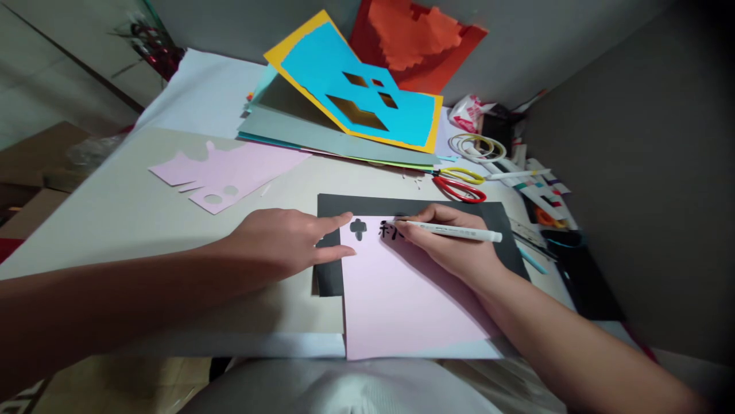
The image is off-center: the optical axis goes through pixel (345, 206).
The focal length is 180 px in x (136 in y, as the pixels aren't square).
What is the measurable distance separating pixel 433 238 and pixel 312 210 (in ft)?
0.48

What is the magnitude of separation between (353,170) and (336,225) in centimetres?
12.8

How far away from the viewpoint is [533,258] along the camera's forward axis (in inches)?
10.28

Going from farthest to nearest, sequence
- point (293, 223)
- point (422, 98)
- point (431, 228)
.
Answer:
point (422, 98) > point (431, 228) > point (293, 223)

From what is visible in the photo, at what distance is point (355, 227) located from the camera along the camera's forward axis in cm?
23.0

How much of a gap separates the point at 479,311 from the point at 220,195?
0.36 m

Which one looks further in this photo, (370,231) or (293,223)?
(370,231)

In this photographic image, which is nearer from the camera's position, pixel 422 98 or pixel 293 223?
pixel 293 223

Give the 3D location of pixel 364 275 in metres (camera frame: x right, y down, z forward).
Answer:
(0.021, 0.103, 0.202)

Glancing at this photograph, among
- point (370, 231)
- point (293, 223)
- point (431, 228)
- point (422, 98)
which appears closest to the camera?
point (293, 223)

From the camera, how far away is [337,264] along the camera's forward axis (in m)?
0.20

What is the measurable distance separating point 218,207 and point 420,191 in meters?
0.28

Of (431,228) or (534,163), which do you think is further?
(534,163)

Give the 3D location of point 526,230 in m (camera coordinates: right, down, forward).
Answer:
(0.296, 0.050, 0.292)

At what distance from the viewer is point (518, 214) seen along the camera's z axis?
308 millimetres

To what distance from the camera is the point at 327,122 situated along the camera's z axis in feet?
0.95

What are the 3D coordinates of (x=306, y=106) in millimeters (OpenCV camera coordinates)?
(-66, -227, 302)

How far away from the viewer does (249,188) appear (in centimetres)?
22.4

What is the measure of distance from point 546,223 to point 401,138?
322 millimetres

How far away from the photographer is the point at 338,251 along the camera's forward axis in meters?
0.20

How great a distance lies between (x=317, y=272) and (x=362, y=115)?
1.076ft

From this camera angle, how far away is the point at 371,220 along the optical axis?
23.8 centimetres

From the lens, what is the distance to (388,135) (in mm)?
300
